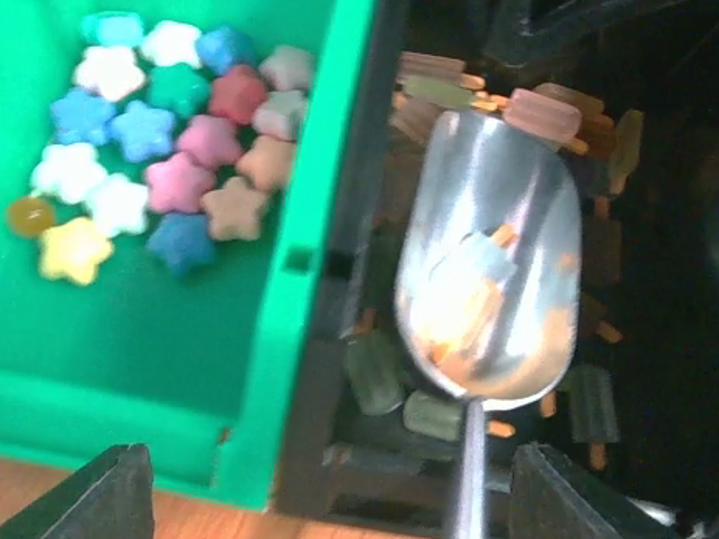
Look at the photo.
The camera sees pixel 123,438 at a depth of 15.9 centimeters.
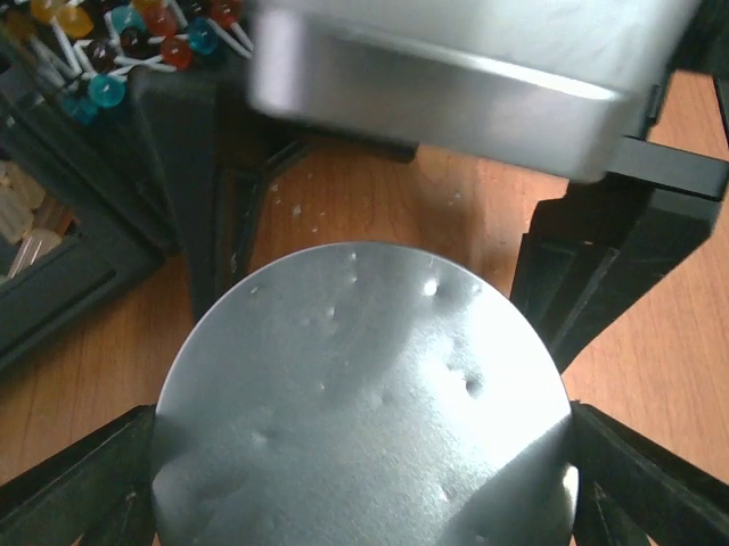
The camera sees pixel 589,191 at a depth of 12.3 centimeters.
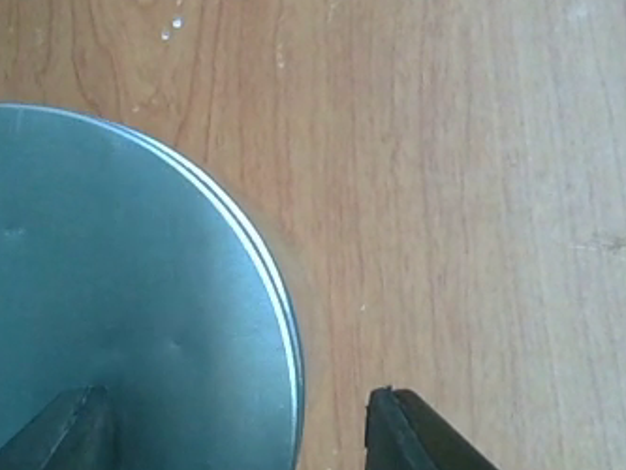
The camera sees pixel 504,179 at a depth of 19.9 centimeters.
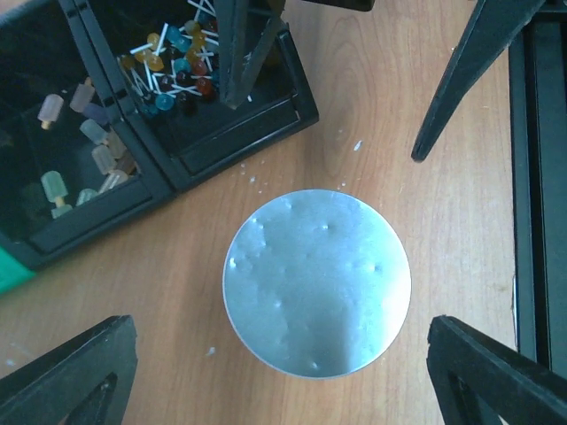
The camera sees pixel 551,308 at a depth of 23.0 centimeters.
